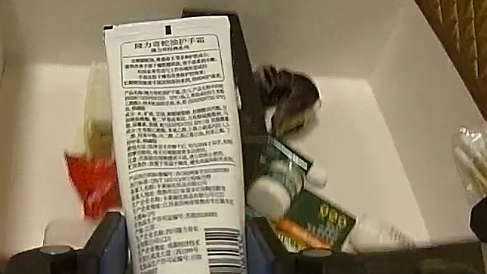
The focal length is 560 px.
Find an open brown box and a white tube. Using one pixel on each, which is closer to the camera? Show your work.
Open brown box: pixel (355, 37), depth ≈ 46.6 cm
White tube: pixel (181, 171), depth ≈ 15.7 cm
Depths: 15.7 < 46.6
Answer: white tube
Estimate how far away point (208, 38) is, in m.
0.178
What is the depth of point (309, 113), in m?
0.424
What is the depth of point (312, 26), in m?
0.453
